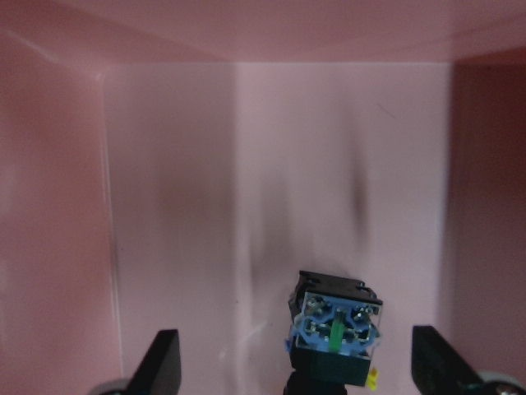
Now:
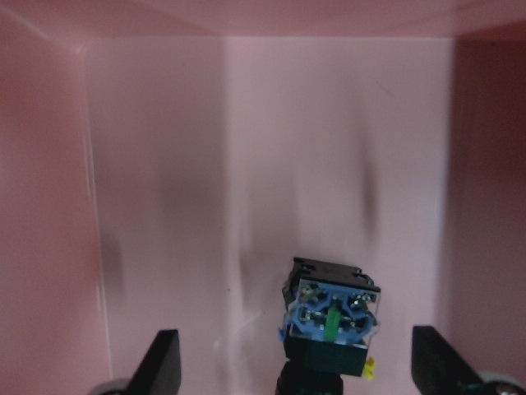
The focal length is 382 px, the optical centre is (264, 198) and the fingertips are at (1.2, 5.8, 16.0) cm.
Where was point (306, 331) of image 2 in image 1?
[311, 342]
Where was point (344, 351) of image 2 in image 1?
[348, 362]
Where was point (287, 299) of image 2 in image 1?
[293, 311]
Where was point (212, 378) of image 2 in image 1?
[219, 387]
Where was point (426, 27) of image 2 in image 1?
[424, 53]
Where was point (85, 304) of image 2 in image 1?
[98, 305]
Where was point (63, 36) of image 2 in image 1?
[83, 64]
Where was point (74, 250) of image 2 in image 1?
[90, 254]
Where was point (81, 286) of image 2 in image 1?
[95, 288]
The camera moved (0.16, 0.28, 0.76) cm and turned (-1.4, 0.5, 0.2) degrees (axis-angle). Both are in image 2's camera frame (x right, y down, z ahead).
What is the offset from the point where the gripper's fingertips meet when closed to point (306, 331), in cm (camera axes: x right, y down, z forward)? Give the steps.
In image 1: (311, 342)
Lens distortion: small
Without the rotation = (311, 342) rotated by (1.4, -0.5, -0.2) degrees = (308, 331)
Parallax in x = 308 - 306 = 2 px, too small to triangulate
Depth ≈ 15.1 cm
Right of the camera = (x - centre x) × depth / focal length = (306 - 264) × 15.1 / 382 = 1.7 cm
Down from the camera = (y - centre y) × depth / focal length = (331 - 198) × 15.1 / 382 = 5.3 cm
Offset = (right, down, depth) - fingertips = (1.7, 5.3, 15.1) - (1.2, 5.8, 16.0) = (0.5, -0.5, -0.9) cm
If I closed now, would that point be between the fingertips? yes
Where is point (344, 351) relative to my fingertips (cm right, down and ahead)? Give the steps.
In image 1: (348, 362)
Lens distortion: small
Without the rotation = (348, 362) rotated by (1.4, -0.5, -0.2) degrees = (344, 350)
Parallax in y = 350 - 351 = -1 px, too small to triangulate
Depth ≈ 15.1 cm
Right of the camera = (x - centre x) × depth / focal length = (344 - 264) × 15.1 / 382 = 3.2 cm
Down from the camera = (y - centre y) × depth / focal length = (351 - 198) × 15.1 / 382 = 6.0 cm
Offset = (right, down, depth) - fingertips = (3.2, 6.0, 15.1) - (1.2, 5.8, 16.0) = (2.0, 0.2, -0.9) cm
If I closed now, would that point be between the fingertips? yes
